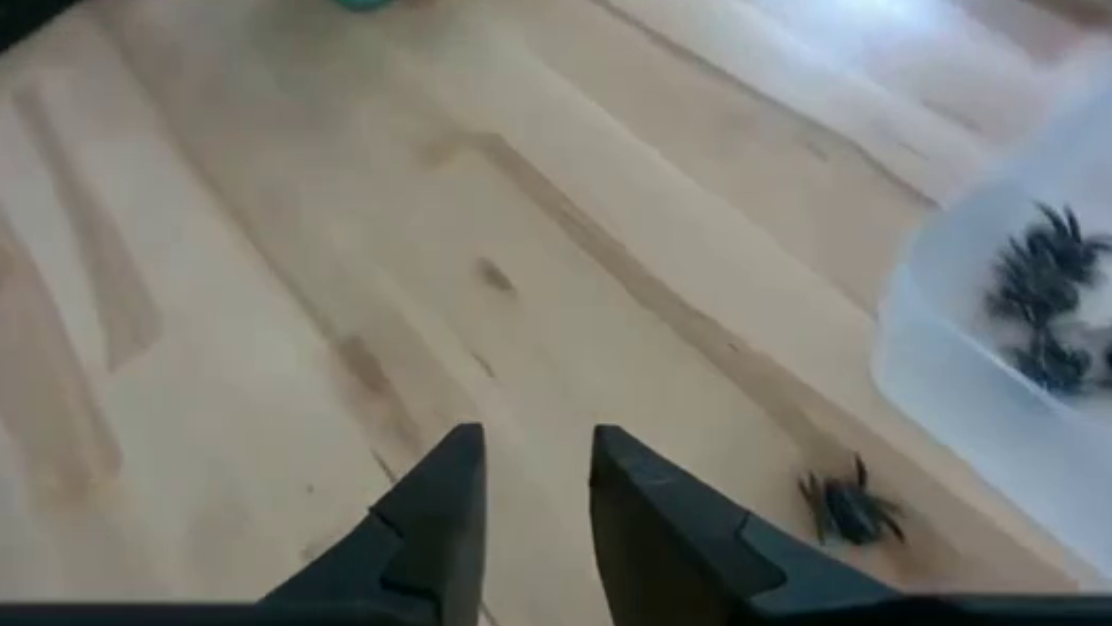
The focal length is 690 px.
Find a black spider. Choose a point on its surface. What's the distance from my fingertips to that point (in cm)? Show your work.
Where the fingertips would meet: pixel (549, 464), depth ≈ 10.9 cm
Black spider: pixel (854, 513), depth ≈ 21.8 cm
Ahead = object depth - fingertip depth = 21.8 - 10.9 = 10.9 cm
Right of the fingertips ≈ 10.8 cm
Down from the fingertips ≈ 3.5 cm
Straight-line distance = √(ahead² + right² + down²) = √(10.9² + 10.8² + 3.5²) = 15.7 cm
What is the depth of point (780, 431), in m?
0.24
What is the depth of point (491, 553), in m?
0.24
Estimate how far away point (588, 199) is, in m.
0.30
